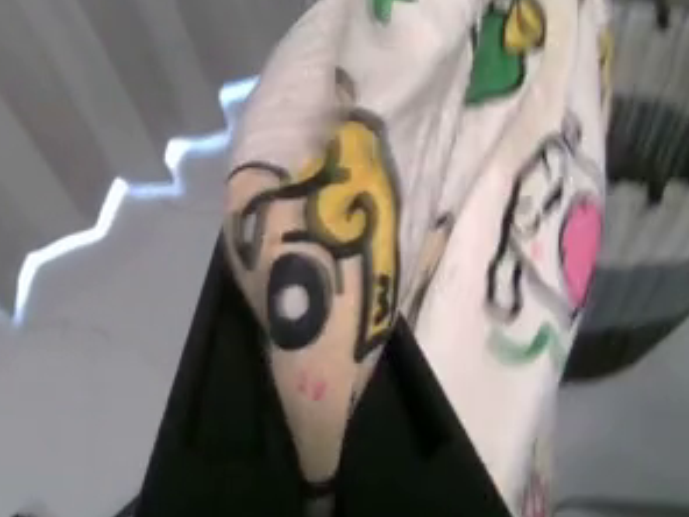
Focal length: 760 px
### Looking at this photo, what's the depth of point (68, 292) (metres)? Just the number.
1.45

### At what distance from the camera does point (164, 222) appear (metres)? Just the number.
1.53

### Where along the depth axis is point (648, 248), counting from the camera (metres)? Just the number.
0.95

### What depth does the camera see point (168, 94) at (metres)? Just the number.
1.43

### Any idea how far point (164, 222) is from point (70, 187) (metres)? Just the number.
0.22

